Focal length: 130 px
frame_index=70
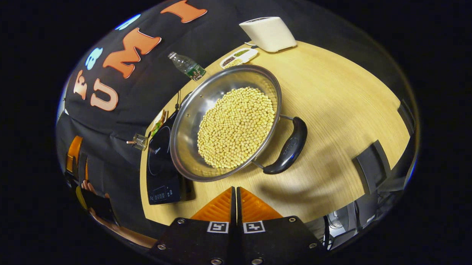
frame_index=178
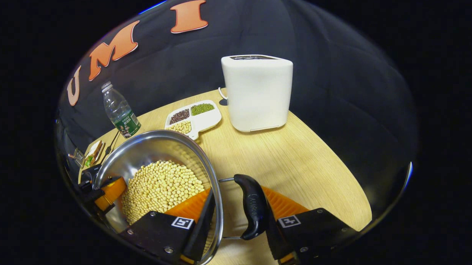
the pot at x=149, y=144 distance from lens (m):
0.196
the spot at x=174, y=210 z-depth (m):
0.075
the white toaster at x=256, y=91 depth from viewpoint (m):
0.190
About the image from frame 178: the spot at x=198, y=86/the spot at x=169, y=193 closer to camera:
spot at x=169, y=193
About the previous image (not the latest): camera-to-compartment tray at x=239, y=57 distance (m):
0.399
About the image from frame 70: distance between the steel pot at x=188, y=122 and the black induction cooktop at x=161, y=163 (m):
0.171
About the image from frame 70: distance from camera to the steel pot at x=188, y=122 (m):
0.302
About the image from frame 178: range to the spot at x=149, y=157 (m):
0.206
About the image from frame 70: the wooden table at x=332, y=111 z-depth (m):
0.161
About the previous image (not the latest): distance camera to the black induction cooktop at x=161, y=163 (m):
0.310
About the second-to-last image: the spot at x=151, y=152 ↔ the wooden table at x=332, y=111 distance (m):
0.567
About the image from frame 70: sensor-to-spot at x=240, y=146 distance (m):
0.216
